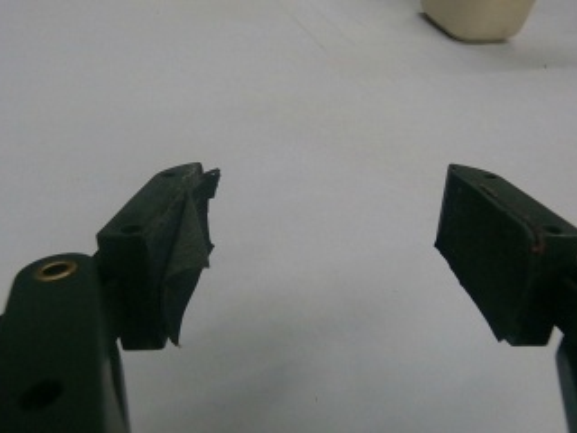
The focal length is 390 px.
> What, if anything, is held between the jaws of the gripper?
The gripper is holding nothing, as its jaws are open and empty.
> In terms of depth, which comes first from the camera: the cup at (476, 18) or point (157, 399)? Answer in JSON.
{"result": "point (157, 399)"}
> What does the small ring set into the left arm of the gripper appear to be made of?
Brass-coloured metal
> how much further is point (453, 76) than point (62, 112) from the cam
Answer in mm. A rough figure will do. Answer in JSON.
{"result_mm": 92}
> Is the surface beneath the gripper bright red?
No, it is whitish.
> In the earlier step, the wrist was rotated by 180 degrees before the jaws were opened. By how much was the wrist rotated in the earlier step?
180 degrees
